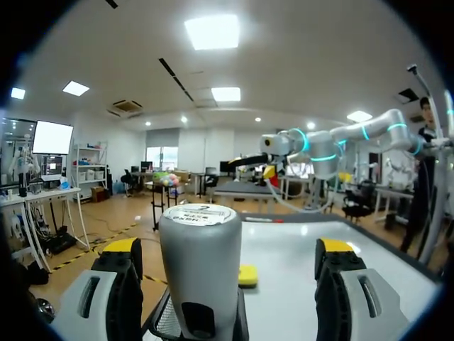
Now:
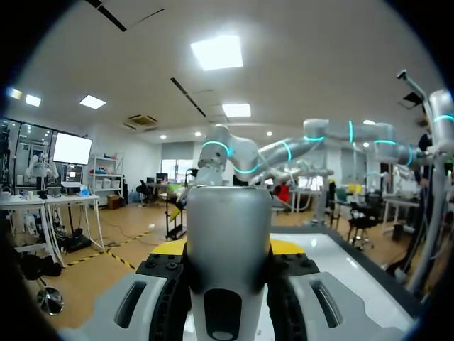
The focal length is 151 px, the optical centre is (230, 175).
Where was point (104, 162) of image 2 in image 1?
[87, 152]
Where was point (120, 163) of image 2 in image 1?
[104, 153]
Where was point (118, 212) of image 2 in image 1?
[103, 204]
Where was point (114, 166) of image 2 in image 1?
[98, 156]
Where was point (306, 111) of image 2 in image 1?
[298, 98]
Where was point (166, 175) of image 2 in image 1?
[151, 163]
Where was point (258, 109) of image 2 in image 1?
[249, 94]
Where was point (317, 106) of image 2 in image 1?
[310, 93]
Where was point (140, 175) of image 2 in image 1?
[124, 164]
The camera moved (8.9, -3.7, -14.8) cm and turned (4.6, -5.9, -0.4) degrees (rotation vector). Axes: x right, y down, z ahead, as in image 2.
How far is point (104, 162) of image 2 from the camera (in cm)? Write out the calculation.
In image 1: (87, 152)
Lens distortion: too large to triangulate
Depth by eye: about 345.8 cm
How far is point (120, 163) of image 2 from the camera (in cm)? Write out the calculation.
In image 1: (104, 153)
Lens distortion: too large to triangulate
Depth by eye: about 403.4 cm
